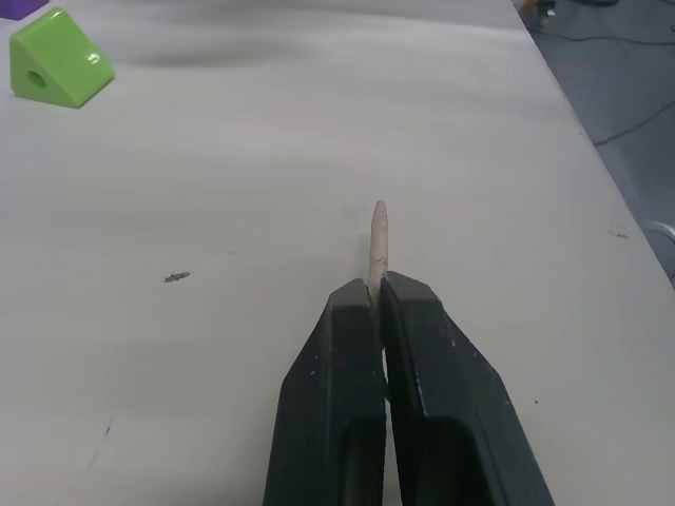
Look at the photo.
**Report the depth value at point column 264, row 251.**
14.0 cm.

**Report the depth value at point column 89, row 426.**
10.2 cm.

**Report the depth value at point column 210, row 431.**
10.2 cm.

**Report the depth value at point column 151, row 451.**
9.9 cm.

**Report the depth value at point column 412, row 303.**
7.7 cm.

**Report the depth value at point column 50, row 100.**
18.2 cm.

